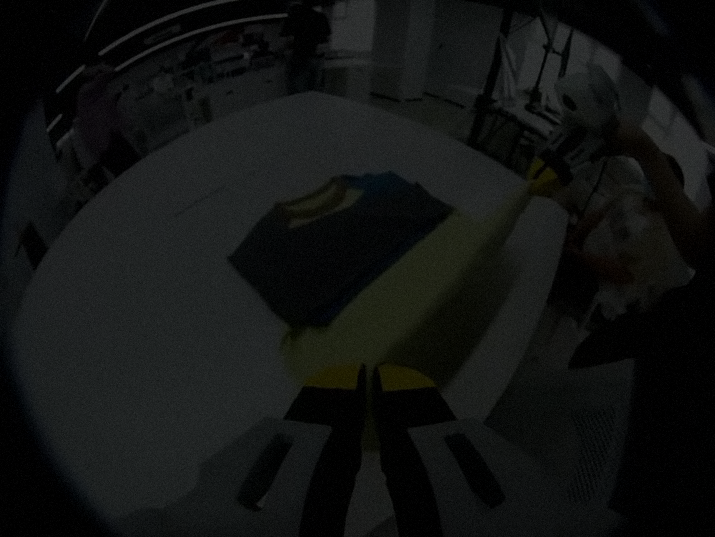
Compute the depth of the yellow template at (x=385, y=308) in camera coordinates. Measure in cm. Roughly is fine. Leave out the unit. 26
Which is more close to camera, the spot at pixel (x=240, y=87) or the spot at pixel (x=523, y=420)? spot at pixel (x=523, y=420)
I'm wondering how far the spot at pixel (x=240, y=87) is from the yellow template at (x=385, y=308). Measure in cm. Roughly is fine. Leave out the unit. 241
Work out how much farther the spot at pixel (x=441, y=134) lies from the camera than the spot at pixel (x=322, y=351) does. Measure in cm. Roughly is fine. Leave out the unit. 40
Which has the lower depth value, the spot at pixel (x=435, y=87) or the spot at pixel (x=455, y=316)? spot at pixel (x=455, y=316)
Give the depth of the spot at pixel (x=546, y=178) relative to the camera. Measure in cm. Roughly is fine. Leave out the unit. 21
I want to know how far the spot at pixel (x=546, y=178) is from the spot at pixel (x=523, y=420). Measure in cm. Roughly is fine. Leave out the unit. 28
